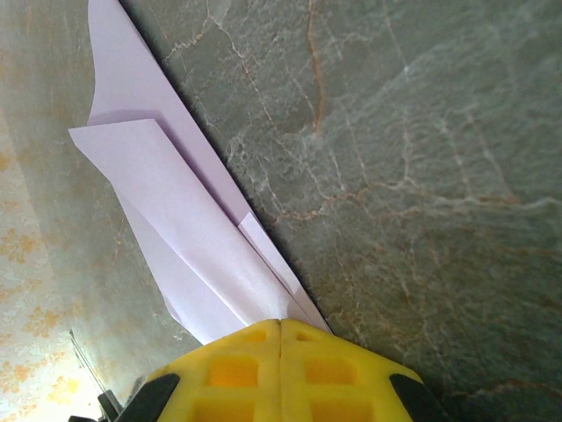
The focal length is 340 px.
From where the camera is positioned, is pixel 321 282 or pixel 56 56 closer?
pixel 321 282

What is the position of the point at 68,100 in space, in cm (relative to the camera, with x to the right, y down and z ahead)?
(-13.1, -6.5, 20.6)

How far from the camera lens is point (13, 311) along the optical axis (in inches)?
22.52

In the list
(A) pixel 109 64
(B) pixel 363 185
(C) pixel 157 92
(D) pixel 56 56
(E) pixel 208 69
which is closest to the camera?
(B) pixel 363 185

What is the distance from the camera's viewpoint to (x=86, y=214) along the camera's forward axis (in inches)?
9.82

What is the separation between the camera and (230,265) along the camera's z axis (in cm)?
10.4

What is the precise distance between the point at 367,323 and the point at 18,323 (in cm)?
71.1

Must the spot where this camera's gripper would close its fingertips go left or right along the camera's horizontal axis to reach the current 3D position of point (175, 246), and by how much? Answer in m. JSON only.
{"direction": "left", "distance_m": 0.042}

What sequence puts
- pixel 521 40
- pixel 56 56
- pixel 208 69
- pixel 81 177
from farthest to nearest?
1. pixel 81 177
2. pixel 56 56
3. pixel 208 69
4. pixel 521 40

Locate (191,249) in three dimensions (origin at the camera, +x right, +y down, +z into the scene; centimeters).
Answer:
(-3.2, 1.4, 12.0)

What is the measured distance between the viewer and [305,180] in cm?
7.4

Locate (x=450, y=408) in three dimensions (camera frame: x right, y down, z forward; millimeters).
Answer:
(30, 36, 61)

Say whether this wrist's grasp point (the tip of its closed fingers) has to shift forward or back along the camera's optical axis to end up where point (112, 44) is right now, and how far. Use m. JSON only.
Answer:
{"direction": "forward", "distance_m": 0.033}

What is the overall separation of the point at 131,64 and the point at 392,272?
11.2cm

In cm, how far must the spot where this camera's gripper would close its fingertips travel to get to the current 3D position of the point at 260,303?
1.2

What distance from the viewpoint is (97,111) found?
16.0cm

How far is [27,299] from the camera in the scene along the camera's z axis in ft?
1.91

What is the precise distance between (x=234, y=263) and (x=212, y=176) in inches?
1.04

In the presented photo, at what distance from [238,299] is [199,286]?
2.8cm

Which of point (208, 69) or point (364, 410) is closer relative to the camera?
point (364, 410)

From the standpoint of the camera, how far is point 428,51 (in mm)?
49

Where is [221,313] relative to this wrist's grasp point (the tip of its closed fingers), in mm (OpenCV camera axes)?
(-23, 2, 29)

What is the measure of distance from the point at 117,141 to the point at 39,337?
63.1cm

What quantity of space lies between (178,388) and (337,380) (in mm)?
33

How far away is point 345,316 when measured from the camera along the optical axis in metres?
0.08

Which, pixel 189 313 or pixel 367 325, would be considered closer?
pixel 367 325

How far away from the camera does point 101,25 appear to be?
0.13 m
